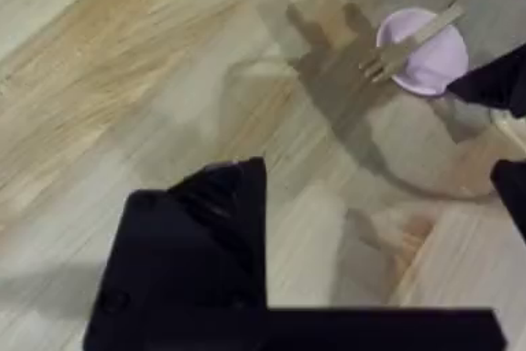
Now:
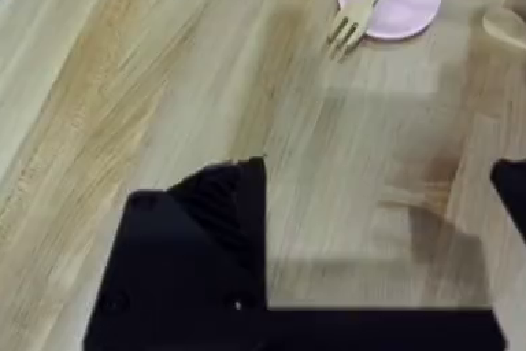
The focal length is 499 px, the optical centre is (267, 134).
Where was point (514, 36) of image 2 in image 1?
hidden
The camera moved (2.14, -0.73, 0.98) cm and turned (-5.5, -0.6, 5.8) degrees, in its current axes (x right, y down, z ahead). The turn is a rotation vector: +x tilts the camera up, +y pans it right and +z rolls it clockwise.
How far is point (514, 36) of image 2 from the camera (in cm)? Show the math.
Match in image 1: hidden, so can't triangulate
Depth ≈ 40.7 cm
